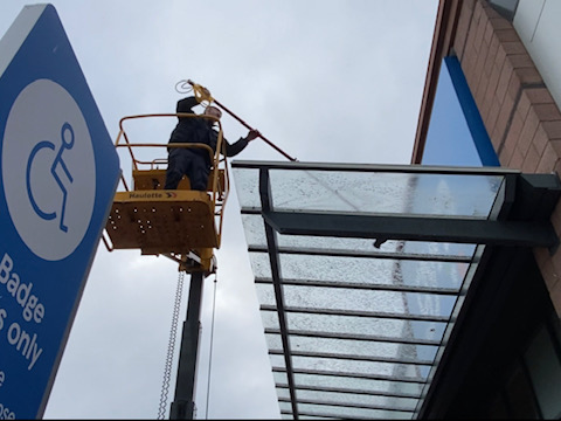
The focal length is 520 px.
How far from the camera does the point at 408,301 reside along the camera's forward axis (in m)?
5.65

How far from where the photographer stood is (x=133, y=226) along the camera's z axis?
6.21 metres

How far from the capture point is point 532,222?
418 centimetres

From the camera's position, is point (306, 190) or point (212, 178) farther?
point (212, 178)

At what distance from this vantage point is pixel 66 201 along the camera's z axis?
4.62ft

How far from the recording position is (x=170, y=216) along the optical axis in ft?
20.1

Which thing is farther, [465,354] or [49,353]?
[465,354]

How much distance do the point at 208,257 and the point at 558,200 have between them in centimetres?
420

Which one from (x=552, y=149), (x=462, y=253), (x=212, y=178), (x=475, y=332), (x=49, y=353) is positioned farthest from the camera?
(x=212, y=178)

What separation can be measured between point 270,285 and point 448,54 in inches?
146

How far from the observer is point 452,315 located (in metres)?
5.63

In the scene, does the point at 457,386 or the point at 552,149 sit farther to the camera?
the point at 457,386

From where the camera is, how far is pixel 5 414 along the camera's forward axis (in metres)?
1.15

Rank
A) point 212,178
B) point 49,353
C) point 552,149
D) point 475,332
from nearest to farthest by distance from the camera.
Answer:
point 49,353 < point 552,149 < point 475,332 < point 212,178

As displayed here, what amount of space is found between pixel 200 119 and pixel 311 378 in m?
3.93

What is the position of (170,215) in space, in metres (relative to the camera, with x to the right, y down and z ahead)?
(-1.29, 0.06, 6.13)

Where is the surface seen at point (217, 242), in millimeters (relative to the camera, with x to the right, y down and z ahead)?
(-754, 389, 6323)

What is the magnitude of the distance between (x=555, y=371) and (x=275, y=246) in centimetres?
328

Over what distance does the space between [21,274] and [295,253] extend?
158 inches

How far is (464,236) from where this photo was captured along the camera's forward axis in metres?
4.17

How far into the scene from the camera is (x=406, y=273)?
533 cm

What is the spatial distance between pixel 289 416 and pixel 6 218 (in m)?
8.14

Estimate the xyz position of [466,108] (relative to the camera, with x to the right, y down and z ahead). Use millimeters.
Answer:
(2133, -1169, 5935)
